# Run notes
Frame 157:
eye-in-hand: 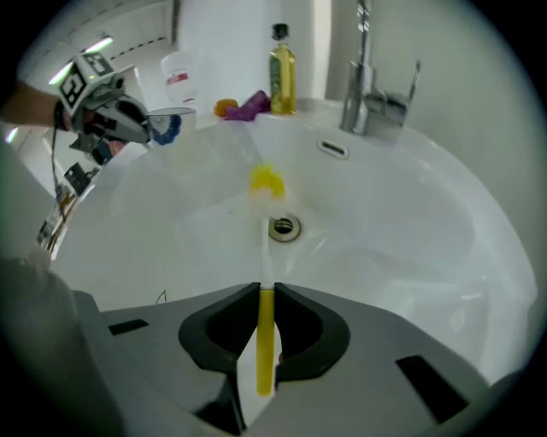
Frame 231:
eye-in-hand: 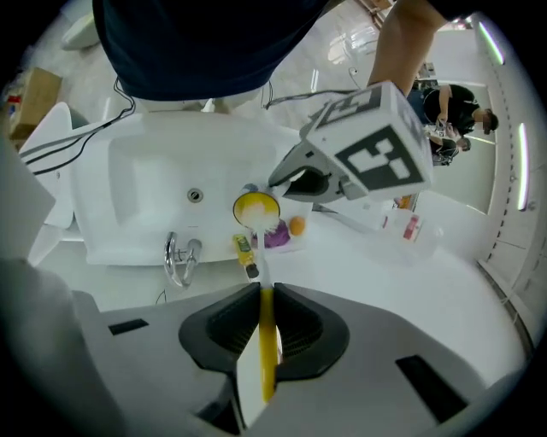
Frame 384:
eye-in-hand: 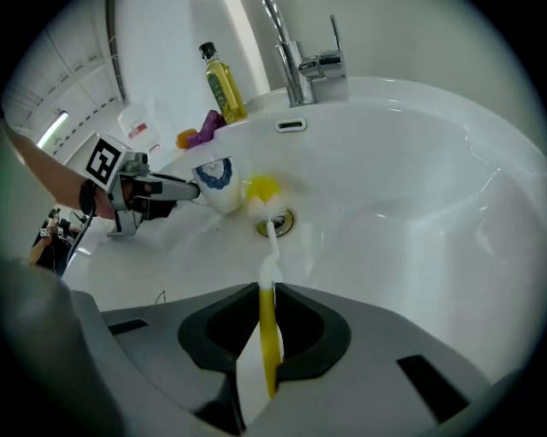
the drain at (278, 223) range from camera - 20.1cm.
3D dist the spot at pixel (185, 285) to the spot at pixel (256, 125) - 30.3cm.
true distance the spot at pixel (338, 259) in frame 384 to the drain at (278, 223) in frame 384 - 10.2cm.
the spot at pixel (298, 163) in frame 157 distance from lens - 23.5cm.
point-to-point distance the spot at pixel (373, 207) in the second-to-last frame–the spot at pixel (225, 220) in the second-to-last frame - 112.6cm.
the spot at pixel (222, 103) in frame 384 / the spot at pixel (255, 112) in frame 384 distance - 8.0cm.
